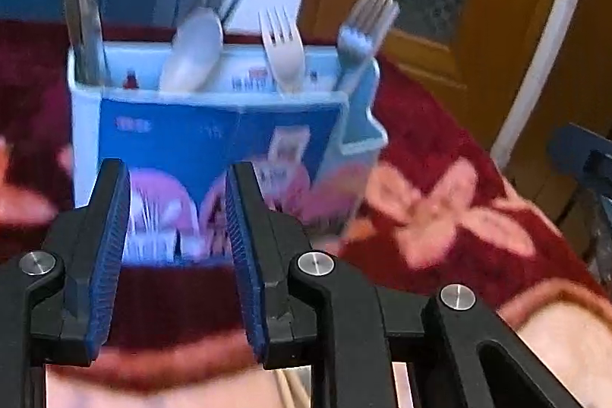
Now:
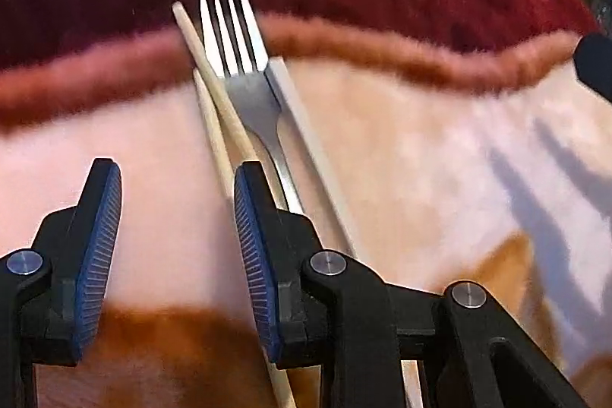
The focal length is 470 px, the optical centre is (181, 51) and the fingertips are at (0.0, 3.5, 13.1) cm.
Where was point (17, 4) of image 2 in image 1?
[145, 303]
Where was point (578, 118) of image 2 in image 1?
[553, 347]
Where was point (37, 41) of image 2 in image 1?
[163, 333]
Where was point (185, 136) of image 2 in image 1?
[267, 402]
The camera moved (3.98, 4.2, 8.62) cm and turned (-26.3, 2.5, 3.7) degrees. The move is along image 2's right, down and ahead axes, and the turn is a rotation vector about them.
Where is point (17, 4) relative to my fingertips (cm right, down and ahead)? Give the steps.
Match in image 1: (145, 303)
Lens distortion: significant, but it mostly cancels in the depth
Corrected for the turn = (145, 303) rotated by (26.3, -2.5, -3.7) degrees = (137, 69)
Shift in x = 137 - 17 = 120 px
Pixels from centre = 137 - 181 = -44 px
Depth = (focal length * move right - pixels from centre * move ahead) / shift = (470 * 3.98 - (-44) * 8.62) / 120 = (1870.6 - (-379.28)) / 120 = 2249.88 / 120 = 18.7 cm
Right of the camera: about -6.9 cm
Down from the camera: about -2.0 cm
From the fingertips = (right, down, depth) - fingertips = (-6.9, -2.0, 18.7) - (0.0, 3.5, 13.1) = (-6.9, -5.5, 5.6) cm
Between the fingers? no
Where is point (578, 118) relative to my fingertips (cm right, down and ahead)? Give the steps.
Match in image 1: (553, 347)
Lens distortion: too large to triangulate
Depth: about 17.9 cm
Right of the camera: about 20.8 cm
Down from the camera: about 3.5 cm
From the fingertips = (right, down, depth) - fingertips = (20.8, 3.5, 17.9) - (0.0, 3.5, 13.1) = (20.8, 0.0, 4.8) cm
Between the fingers? no
